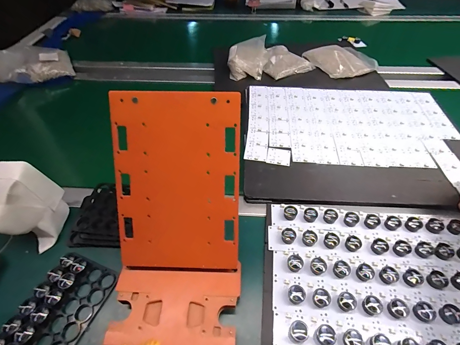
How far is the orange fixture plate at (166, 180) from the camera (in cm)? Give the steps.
Opposite edges: (176, 90), (177, 269)
Real size ≈ 23.3 cm
Size in pixels = √((177 − 176)² + (269 − 90)²) = 179 px
Focal length ≈ 250 px
Depth = focal length × real size ÷ size in pixels = 250 × 23.3 ÷ 179 = 32.5 cm
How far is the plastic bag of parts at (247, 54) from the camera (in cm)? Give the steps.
Opposite edges: (258, 36), (257, 80)
Real size ≈ 13.7 cm
Size in pixels = √((258 − 257)² + (80 − 36)²) = 44 px
Depth = focal length × real size ÷ size in pixels = 250 × 13.7 ÷ 44 = 77.8 cm
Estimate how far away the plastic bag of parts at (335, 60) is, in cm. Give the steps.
Opposite edges: (309, 61), (376, 61)
Real size ≈ 21.2 cm
Size in pixels = 376 − 309 = 67 px
Depth = focal length × real size ÷ size in pixels = 250 × 21.2 ÷ 67 = 79.1 cm
